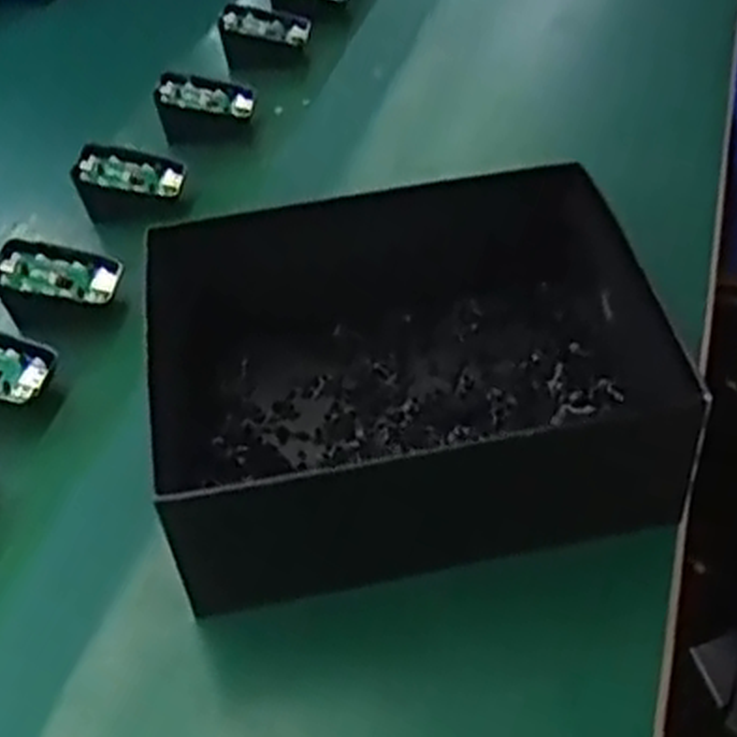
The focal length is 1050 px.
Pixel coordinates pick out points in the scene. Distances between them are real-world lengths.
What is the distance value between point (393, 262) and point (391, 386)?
7.3 cm

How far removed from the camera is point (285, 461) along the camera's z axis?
52.1 cm

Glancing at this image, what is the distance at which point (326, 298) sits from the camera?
58.0 centimetres

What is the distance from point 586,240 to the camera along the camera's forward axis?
1.739 feet

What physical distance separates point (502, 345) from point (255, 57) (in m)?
0.34

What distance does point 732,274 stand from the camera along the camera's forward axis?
1.08 m

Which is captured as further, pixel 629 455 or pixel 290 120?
pixel 290 120

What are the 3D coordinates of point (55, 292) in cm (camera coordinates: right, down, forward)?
(-17.7, -4.3, 60.6)

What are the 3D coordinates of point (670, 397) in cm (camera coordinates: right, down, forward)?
(13.1, 1.3, 45.0)

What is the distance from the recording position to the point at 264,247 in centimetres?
56.3

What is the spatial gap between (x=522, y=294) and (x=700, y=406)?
0.17m

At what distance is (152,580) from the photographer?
0.48m

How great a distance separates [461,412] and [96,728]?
0.22 metres

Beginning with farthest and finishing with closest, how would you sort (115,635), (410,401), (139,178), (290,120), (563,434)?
(290,120)
(139,178)
(410,401)
(115,635)
(563,434)

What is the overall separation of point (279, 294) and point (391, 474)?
17.7 centimetres

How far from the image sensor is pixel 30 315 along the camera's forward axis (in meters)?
0.61

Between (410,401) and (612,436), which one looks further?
(410,401)

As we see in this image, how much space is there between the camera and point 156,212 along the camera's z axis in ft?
2.21

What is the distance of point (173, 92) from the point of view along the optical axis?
723 millimetres

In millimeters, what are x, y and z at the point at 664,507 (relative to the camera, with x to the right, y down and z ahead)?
(133, 62, 466)

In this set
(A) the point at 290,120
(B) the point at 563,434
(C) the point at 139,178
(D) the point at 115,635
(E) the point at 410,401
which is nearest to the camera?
(B) the point at 563,434

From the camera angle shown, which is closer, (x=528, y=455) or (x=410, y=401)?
(x=528, y=455)

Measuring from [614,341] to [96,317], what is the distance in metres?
0.29
